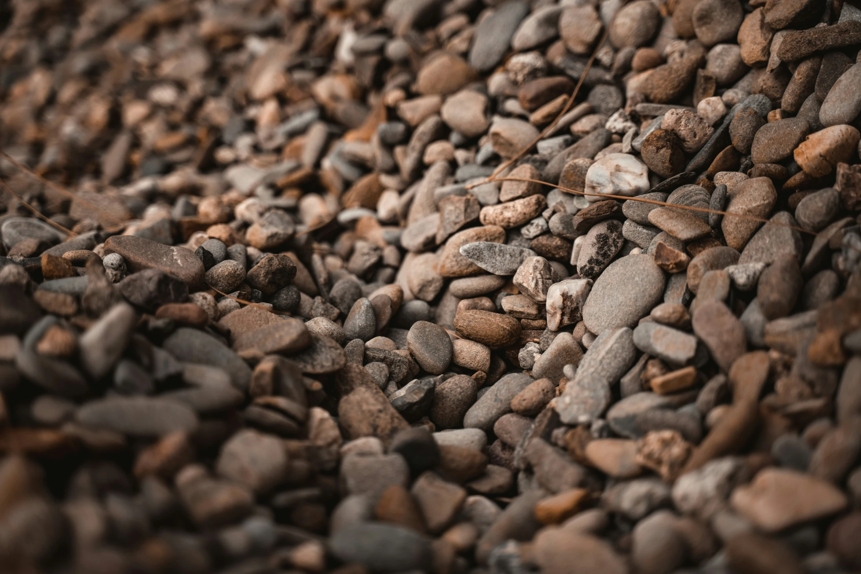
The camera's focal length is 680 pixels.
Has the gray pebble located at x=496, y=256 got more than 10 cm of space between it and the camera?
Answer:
Yes.
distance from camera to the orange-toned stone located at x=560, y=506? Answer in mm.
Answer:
Maybe 210 mm.
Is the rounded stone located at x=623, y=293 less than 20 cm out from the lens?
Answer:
No.
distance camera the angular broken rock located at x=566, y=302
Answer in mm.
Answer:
The depth is 267 mm.
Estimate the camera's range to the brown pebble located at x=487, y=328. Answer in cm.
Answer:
Approximately 27.4 cm.
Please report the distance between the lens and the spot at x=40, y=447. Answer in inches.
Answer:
7.5 in.
